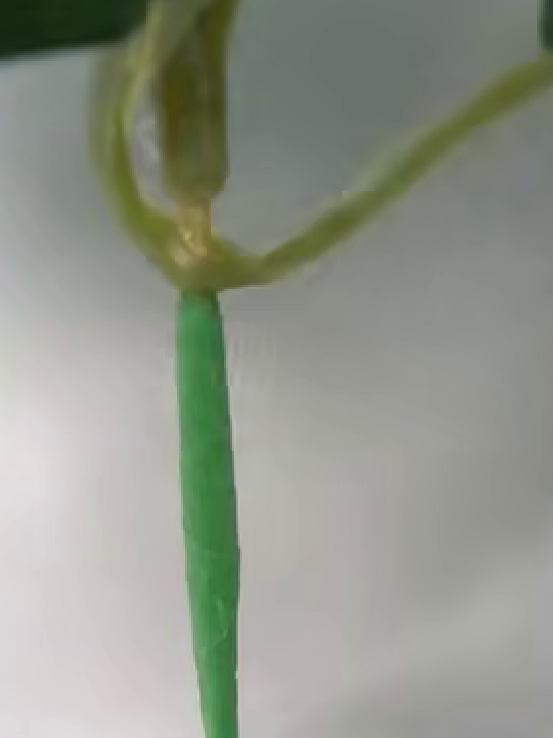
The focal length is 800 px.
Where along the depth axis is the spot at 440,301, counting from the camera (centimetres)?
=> About 13.9 centimetres
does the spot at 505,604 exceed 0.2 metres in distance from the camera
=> No
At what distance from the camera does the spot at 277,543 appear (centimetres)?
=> About 15.0 centimetres
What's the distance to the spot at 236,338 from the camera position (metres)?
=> About 0.142 metres
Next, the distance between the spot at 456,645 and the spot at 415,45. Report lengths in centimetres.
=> About 10.8 centimetres
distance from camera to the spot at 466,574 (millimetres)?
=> About 150 millimetres
